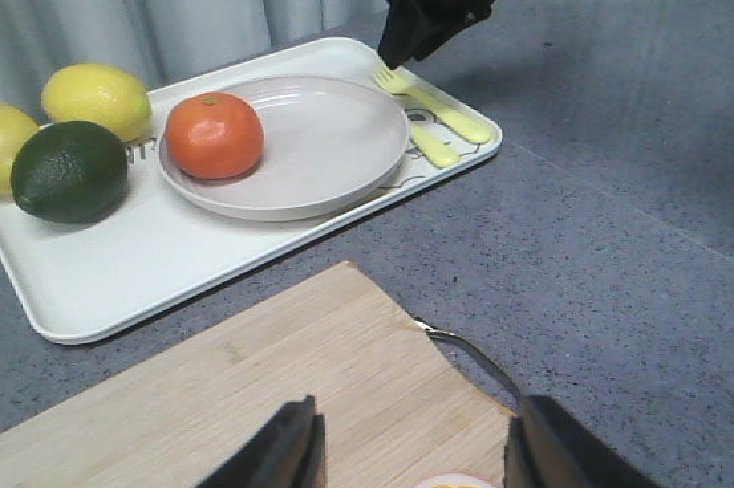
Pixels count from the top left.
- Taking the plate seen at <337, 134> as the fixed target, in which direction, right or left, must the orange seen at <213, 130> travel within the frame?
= right
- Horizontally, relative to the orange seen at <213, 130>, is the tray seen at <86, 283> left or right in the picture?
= left
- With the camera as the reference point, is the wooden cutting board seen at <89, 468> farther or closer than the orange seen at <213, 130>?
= closer
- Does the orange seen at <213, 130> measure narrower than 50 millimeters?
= no
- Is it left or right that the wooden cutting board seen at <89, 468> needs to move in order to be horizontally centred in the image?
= right
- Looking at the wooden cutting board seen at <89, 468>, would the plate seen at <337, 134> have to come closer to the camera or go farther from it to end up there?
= closer
